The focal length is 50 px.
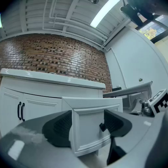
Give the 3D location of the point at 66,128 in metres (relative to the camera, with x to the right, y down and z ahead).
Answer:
(-0.030, 0.076, 0.065)

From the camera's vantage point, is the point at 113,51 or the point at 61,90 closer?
the point at 61,90

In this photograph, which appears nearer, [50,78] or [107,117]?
[107,117]

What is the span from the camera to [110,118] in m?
0.060

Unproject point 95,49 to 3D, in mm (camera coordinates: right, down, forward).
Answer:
(352, -1101, 1374)

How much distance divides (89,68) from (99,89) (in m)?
0.730

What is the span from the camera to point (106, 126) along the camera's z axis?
0.222 ft

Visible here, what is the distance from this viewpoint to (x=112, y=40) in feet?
3.816

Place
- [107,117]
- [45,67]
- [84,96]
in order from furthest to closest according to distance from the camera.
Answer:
[45,67] > [84,96] > [107,117]

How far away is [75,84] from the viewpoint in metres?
0.349

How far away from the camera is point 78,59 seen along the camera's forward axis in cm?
101.1

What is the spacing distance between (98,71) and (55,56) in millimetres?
1007

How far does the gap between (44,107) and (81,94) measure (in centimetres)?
26.9

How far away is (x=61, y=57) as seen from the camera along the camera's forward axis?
2.867 feet

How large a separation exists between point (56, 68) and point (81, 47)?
0.946m

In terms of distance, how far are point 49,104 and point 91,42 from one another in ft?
6.334

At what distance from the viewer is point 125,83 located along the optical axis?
3.034 ft

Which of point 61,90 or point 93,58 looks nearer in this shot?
point 61,90

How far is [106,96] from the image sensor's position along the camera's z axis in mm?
739

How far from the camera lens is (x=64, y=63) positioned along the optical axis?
865mm

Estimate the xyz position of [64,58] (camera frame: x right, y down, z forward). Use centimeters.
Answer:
(-39.7, -50.5, 89.1)

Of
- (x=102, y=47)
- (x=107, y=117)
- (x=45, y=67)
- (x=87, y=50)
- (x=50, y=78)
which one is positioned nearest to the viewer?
(x=107, y=117)

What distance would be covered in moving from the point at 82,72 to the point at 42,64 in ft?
2.501
